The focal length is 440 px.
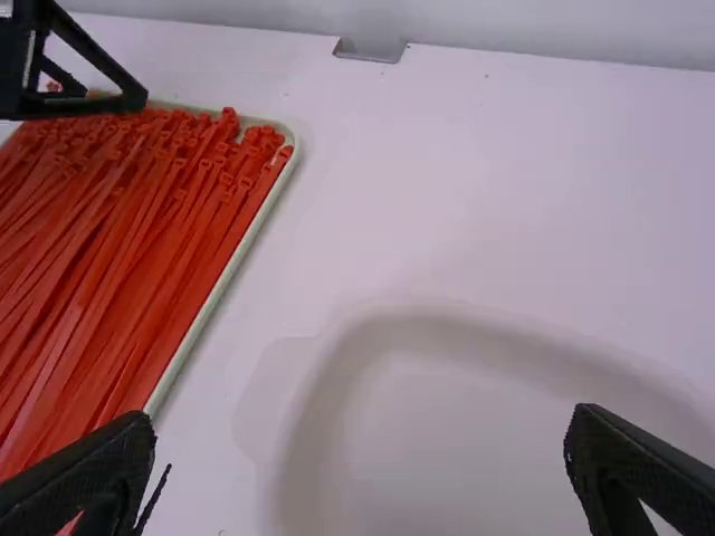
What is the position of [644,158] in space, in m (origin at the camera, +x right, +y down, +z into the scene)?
(0.197, -0.080, 0.301)

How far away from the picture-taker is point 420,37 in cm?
41.0

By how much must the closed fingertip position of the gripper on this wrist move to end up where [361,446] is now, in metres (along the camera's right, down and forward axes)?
(0.001, 0.055, 0.133)

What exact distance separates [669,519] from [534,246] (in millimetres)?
228

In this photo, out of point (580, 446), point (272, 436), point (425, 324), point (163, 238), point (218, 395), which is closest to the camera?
point (580, 446)

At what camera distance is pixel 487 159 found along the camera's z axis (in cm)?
31.8

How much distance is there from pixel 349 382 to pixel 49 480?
0.586 ft

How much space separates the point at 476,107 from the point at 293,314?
0.218 metres

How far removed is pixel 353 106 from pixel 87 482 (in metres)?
0.342

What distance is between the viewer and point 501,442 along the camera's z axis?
22.0 centimetres

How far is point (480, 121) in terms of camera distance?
33.7cm

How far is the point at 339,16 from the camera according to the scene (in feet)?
1.372

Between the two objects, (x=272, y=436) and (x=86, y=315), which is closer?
(x=272, y=436)

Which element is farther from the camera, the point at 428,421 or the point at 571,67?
the point at 571,67

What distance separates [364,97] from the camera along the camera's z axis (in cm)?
36.8

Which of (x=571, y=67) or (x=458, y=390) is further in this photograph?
(x=571, y=67)

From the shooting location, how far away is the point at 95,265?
0.965 ft

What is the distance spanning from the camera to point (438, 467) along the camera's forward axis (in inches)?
8.61

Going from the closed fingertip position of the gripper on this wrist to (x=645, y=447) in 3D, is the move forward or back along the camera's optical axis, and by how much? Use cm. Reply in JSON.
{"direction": "back", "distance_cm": 2.4}

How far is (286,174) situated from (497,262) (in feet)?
0.528

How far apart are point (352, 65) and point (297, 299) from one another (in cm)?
23.6

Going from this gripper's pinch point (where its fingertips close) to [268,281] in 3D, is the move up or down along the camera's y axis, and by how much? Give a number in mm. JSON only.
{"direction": "up", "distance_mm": 29}

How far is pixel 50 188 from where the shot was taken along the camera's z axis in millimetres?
338

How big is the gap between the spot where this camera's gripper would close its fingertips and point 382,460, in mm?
143

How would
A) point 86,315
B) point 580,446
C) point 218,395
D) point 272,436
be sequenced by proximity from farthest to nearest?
point 86,315 → point 218,395 → point 272,436 → point 580,446

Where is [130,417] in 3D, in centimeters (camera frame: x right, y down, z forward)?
(-4.6, 2.9, 8.8)

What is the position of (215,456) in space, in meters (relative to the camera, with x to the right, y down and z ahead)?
(-0.078, 0.100, 0.237)
